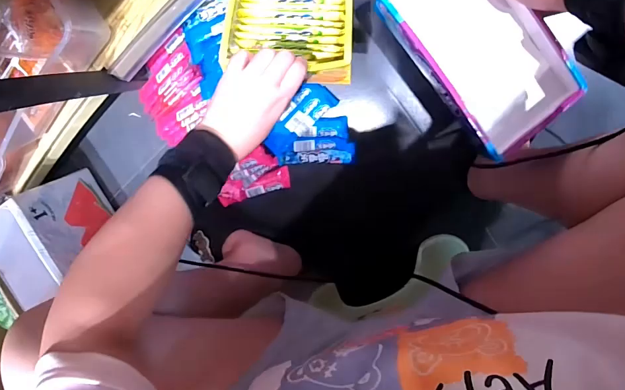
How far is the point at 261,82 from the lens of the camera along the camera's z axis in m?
0.387

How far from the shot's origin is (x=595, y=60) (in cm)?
29.8

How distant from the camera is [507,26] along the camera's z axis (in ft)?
1.418

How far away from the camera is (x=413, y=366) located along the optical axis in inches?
8.58

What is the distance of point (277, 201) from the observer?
73.2 cm

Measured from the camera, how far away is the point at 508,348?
0.687 feet

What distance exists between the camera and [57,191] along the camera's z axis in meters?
0.674

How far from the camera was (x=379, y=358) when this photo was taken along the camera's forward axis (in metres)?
0.238

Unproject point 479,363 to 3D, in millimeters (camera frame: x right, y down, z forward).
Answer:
(91, 95, 200)

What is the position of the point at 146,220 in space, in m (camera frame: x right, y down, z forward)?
(-0.138, 0.022, 0.320)

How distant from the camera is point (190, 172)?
0.362 metres

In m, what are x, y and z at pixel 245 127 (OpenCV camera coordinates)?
(-0.066, -0.067, 0.399)
